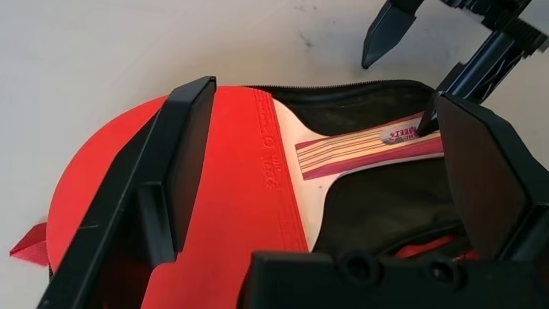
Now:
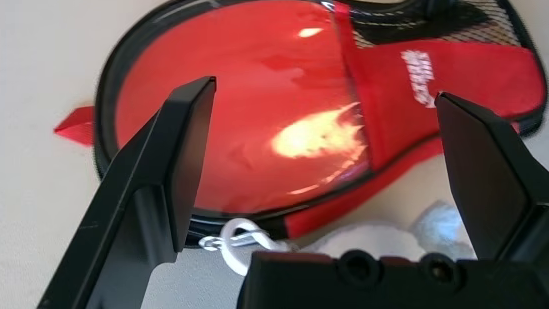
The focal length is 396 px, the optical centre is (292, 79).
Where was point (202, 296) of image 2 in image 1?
out of view
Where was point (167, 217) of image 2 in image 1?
on the gripper
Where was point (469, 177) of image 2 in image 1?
on the gripper
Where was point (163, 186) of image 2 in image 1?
on the gripper
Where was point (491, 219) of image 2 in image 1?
on the gripper
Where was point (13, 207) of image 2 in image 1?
out of view
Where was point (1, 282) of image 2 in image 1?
out of view
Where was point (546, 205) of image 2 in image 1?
on the gripper
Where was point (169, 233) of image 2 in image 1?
on the gripper
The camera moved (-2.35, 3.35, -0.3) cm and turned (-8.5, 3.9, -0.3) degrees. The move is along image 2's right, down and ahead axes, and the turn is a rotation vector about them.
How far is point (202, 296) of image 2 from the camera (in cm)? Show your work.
Match in image 1: out of view, so can't triangulate
Estimated depth: about 20.8 cm
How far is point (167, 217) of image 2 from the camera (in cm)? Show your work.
Match in image 1: it moves with the camera, so can't triangulate
Estimated depth: about 8.3 cm
